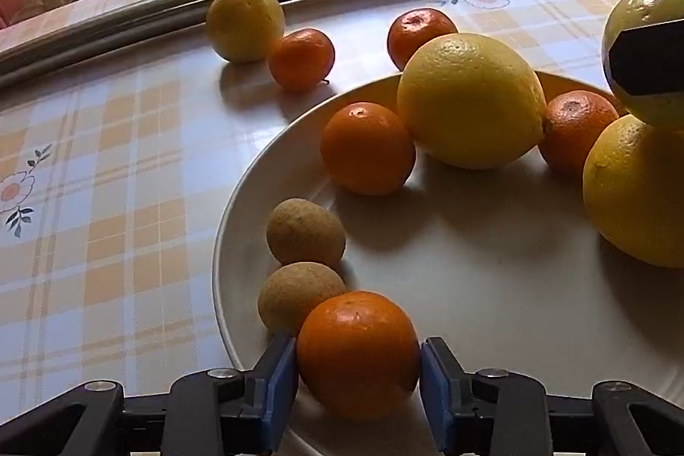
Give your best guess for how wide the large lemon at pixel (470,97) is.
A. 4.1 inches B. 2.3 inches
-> B.
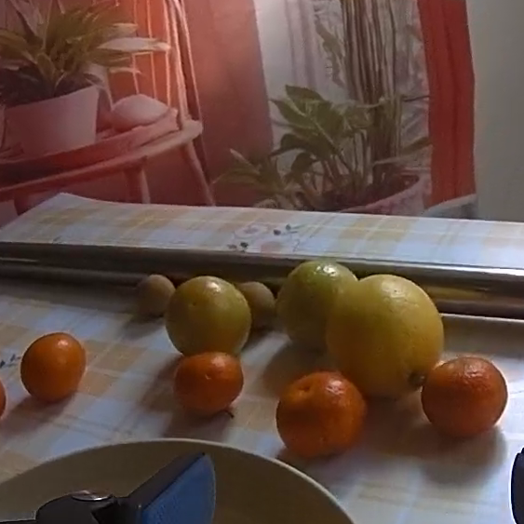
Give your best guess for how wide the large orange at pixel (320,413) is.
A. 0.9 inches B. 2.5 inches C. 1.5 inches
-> C.
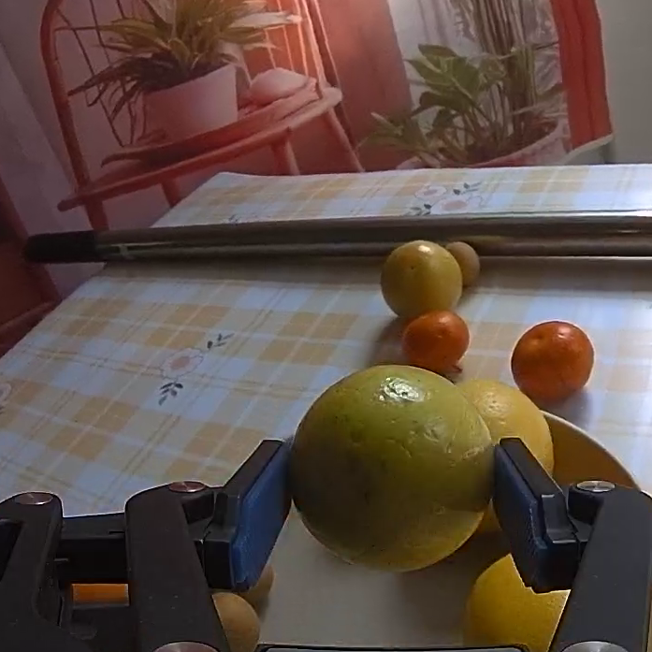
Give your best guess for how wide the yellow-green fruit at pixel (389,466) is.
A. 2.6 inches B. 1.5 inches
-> B.
